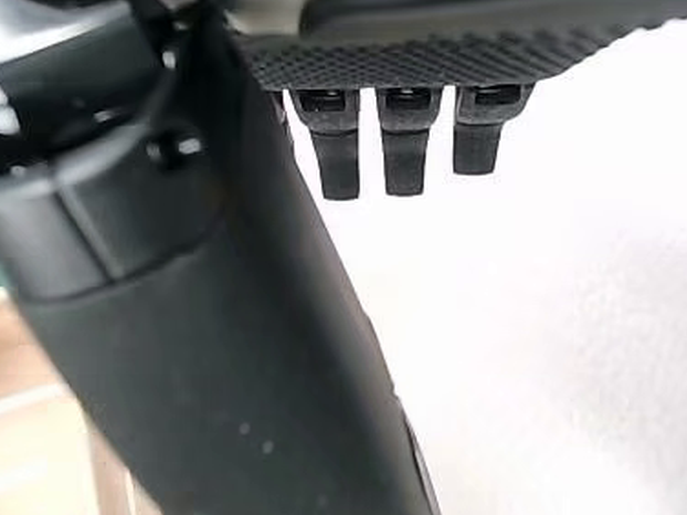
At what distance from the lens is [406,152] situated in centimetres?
15.5

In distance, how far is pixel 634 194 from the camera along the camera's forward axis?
1.980ft

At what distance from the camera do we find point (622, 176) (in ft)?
2.005

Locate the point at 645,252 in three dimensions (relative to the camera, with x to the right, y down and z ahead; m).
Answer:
(0.325, -0.006, 0.596)

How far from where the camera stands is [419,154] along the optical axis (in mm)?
156

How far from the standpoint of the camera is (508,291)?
2.225 ft

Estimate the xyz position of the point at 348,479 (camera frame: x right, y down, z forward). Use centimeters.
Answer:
(0.1, 3.5, 8.7)

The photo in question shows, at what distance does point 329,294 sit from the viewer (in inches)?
3.08

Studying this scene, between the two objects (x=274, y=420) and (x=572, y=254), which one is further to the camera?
(x=572, y=254)

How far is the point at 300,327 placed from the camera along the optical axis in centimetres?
7.3

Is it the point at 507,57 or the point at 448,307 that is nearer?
the point at 507,57

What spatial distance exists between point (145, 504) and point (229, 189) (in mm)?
510

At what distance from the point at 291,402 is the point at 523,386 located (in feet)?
2.116

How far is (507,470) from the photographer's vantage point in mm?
673

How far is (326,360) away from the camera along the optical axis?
0.078 metres

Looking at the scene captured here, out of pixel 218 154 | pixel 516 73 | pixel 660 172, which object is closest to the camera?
pixel 218 154

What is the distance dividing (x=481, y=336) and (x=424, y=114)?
1.962 feet

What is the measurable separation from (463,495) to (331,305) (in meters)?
0.709

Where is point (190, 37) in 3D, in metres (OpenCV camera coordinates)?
(-0.016, -0.023, 0.058)

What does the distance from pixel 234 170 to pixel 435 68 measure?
0.120ft

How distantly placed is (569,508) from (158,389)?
682 mm

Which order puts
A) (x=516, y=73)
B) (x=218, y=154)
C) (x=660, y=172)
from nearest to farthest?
(x=218, y=154)
(x=516, y=73)
(x=660, y=172)

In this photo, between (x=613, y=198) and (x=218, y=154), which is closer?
(x=218, y=154)
